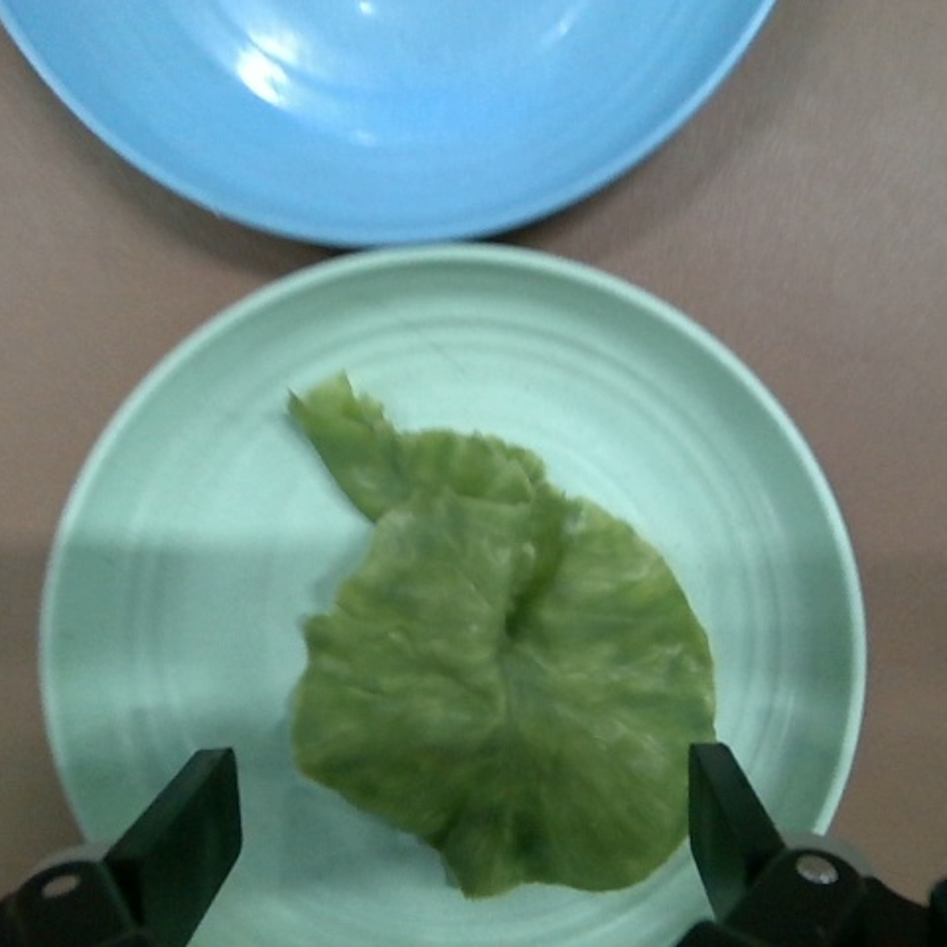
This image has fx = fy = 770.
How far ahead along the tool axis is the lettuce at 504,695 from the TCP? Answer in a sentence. The lettuce at 504,695 lies ahead of the gripper tips, along the gripper axis, by 2.7 centimetres.
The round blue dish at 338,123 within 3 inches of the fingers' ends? No.
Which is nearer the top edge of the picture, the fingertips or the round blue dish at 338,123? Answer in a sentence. The round blue dish at 338,123 is nearer the top of the picture than the fingertips.
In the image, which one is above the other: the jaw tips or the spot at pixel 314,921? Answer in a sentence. The jaw tips appear above the spot at pixel 314,921 in the image.
